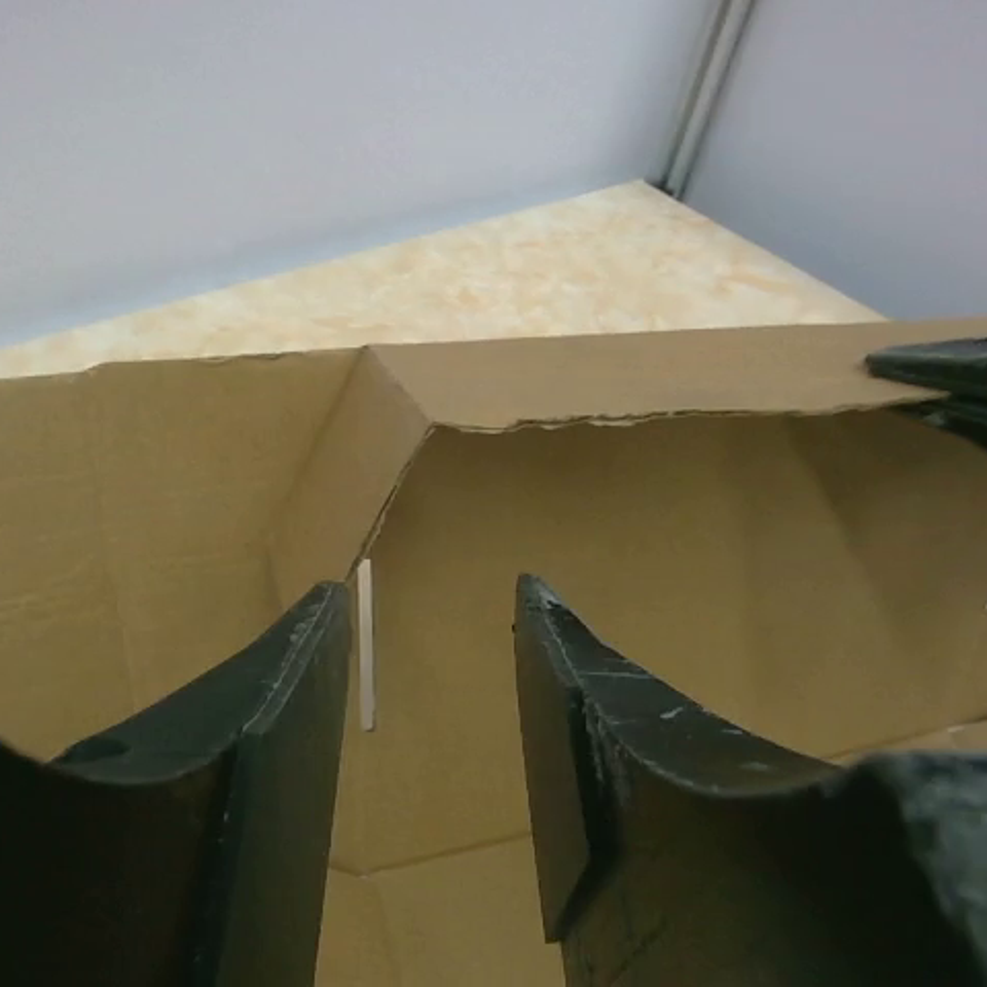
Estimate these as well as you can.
tcp to the cardboard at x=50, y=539 along the approach axis, how far
Tell me briefly. Answer: About 3.7 centimeters, forward only.
Sideways adjustment for the cardboard? Tell me briefly. Answer: Close to 9.4 centimeters left.
